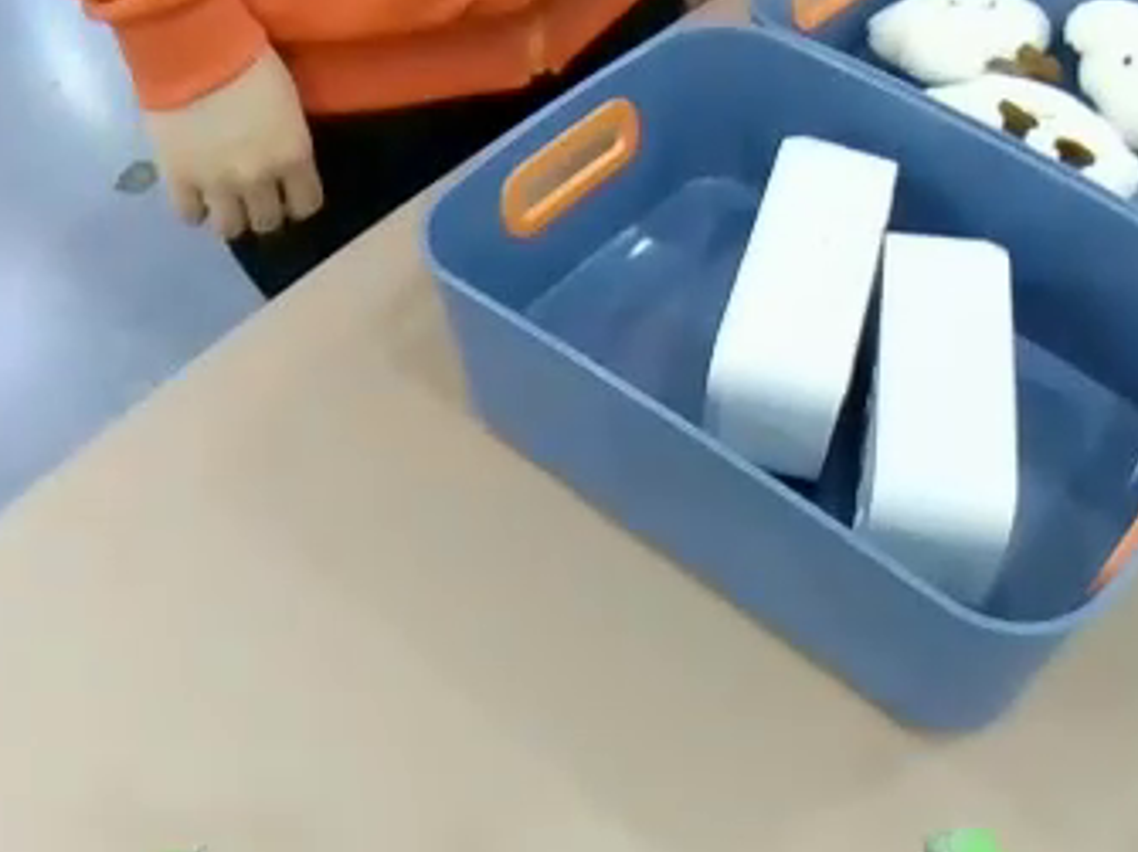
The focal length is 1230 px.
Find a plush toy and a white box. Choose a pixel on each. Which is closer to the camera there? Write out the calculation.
Plush toy: at (949, 28), depth ≈ 55.7 cm
White box: at (796, 310), depth ≈ 42.4 cm
Depths: 42.4 < 55.7
Closer to the camera: white box
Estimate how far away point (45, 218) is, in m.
1.93
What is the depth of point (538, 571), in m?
0.47
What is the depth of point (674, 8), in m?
0.77
